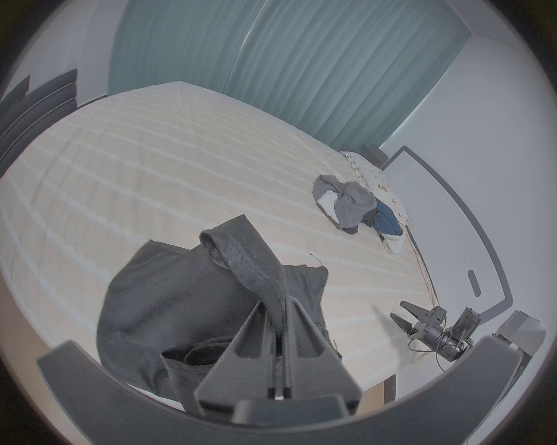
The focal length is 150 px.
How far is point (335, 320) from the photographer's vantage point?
272 millimetres

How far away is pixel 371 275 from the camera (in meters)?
0.42

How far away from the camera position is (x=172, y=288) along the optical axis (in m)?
0.16

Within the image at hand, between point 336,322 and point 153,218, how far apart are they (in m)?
0.41

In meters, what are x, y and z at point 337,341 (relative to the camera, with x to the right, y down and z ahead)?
(0.121, 0.242, 0.243)

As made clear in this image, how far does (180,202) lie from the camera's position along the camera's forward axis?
0.27 meters

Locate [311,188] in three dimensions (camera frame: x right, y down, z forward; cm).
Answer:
(12.3, -12.8, 54.5)

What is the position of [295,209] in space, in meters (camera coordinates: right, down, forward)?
(0.048, -0.036, 0.422)

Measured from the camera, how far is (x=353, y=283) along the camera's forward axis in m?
0.36

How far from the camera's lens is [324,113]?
4.016 ft

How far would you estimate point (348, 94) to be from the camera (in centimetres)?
104.9

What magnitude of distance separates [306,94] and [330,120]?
356 mm

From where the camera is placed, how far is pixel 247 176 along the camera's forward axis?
1.352ft

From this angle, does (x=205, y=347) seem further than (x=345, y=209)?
No

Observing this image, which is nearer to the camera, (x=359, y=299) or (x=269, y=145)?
(x=359, y=299)

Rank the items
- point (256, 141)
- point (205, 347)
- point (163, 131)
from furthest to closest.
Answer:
point (256, 141)
point (163, 131)
point (205, 347)

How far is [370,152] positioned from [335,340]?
1733 millimetres

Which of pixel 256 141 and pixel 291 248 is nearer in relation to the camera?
pixel 291 248

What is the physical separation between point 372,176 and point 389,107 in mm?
999

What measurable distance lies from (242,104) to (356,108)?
1088 mm

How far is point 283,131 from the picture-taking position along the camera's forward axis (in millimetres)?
837

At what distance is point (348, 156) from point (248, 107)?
2.937 feet

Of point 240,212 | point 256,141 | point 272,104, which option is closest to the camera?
point 240,212
